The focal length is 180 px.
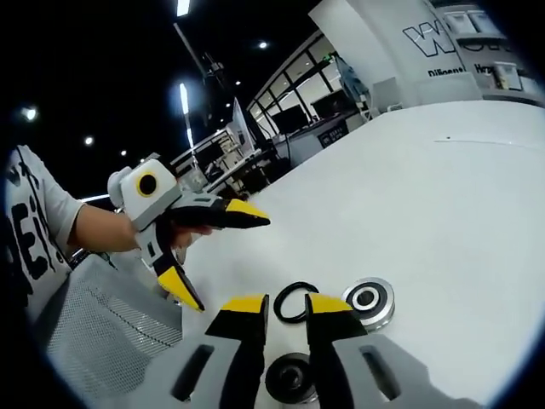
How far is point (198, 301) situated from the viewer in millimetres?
123

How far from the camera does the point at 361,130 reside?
666 millimetres

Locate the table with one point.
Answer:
(443, 196)

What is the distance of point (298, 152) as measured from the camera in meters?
2.26

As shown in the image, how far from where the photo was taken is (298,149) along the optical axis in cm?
220.9

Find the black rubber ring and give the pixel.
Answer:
(293,287)

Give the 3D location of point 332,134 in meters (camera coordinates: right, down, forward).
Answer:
(0.613, -0.900, 1.949)

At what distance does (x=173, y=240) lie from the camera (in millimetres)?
218

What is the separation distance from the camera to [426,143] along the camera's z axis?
0.28 meters

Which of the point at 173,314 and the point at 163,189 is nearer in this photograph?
the point at 163,189

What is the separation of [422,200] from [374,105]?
240.6cm

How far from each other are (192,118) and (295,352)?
177.72 inches

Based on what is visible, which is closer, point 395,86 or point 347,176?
point 347,176

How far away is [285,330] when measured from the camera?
0.14 metres

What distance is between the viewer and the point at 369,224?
0.20m

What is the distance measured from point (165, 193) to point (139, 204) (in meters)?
0.04

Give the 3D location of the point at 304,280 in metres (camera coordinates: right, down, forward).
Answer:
(0.025, 0.075, 0.183)

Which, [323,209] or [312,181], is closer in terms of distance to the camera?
[323,209]

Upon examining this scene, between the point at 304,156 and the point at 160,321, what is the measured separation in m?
2.26
